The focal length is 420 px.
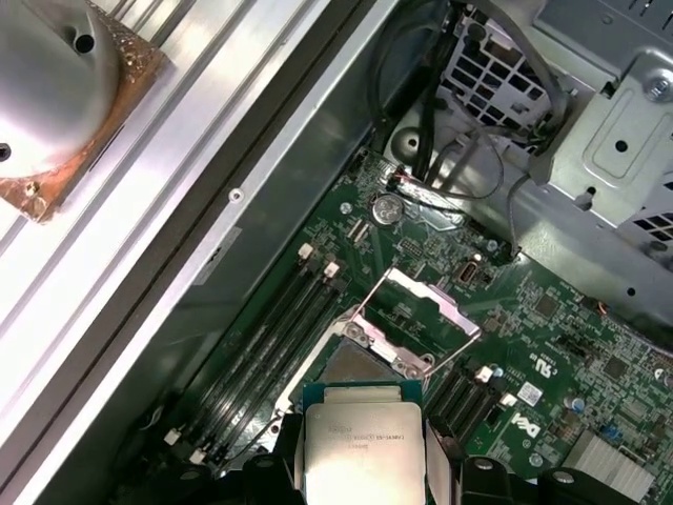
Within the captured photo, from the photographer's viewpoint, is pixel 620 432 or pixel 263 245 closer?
pixel 263 245

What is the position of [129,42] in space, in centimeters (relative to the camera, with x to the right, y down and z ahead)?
(-15.3, -16.1, 30.7)

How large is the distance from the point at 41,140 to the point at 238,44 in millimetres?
155

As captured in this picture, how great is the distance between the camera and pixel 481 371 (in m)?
0.255

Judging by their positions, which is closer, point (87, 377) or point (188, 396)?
point (87, 377)

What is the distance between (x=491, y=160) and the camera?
298mm

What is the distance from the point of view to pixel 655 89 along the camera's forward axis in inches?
7.88

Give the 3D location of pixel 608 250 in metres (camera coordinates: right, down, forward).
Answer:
(0.192, -0.005, 0.291)

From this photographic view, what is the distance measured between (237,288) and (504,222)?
0.620 ft

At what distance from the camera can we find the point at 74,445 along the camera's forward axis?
5.07 inches

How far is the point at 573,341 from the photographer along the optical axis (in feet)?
0.886

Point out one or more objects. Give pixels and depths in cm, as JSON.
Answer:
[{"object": "green motherboard", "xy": [547, 347], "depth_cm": 27.2}]

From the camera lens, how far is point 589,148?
19.8 centimetres

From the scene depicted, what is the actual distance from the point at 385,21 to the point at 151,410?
0.244 m

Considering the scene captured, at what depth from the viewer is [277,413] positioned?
0.269m

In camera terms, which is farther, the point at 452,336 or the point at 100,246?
the point at 100,246

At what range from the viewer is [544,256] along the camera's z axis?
11.49 inches

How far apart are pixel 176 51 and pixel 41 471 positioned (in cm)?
29.6
